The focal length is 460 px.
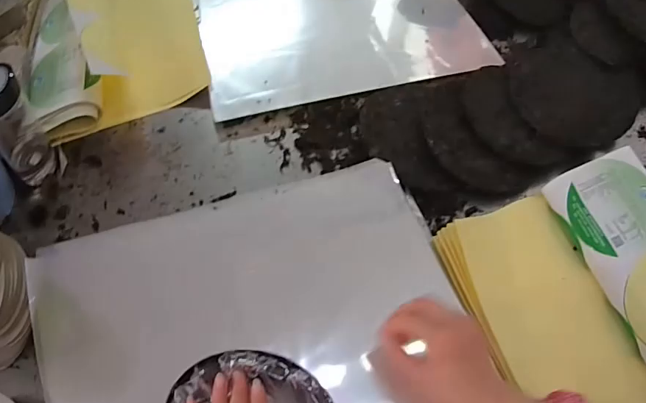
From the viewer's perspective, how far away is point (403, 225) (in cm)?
56.7

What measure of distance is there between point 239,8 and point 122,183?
1.272ft

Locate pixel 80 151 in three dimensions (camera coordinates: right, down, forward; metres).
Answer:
(-0.381, -0.063, 0.634)

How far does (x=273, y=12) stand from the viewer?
0.782 meters

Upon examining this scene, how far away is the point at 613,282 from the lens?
50.7 centimetres

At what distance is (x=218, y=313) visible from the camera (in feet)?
1.671

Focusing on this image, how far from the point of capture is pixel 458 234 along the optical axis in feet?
1.758

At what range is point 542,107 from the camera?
61.9 centimetres

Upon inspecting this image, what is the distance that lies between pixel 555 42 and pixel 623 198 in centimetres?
33.8

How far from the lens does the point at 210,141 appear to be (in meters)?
0.653

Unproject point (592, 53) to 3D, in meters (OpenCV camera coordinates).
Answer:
(0.478, -0.257, 0.677)

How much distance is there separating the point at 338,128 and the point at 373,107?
0.200 feet

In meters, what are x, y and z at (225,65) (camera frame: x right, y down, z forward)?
(-0.159, -0.211, 0.691)

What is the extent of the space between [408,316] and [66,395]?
400 millimetres

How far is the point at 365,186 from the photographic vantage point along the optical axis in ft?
1.915

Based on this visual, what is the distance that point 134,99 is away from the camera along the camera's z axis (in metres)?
0.664
